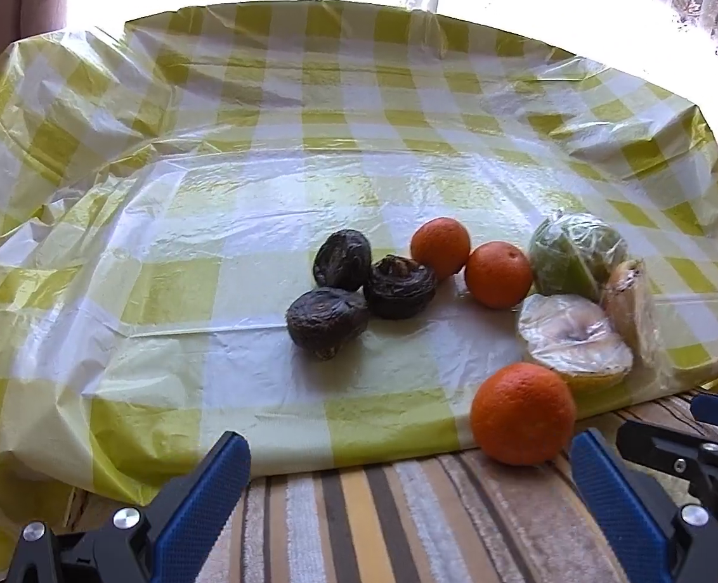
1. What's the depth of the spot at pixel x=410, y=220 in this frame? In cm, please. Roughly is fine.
29 cm.
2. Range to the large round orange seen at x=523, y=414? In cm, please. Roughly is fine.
About 14 cm.
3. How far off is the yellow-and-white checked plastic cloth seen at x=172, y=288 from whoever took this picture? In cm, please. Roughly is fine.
I'd estimate 22 cm.
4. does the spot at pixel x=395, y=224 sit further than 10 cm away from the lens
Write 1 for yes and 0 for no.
1
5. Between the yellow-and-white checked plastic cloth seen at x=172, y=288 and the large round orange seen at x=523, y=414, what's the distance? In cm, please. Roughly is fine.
About 20 cm apart.
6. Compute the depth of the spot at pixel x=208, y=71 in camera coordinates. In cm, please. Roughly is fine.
Roughly 47 cm from the viewpoint.
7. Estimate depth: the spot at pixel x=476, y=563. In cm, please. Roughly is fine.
The depth is 11 cm.
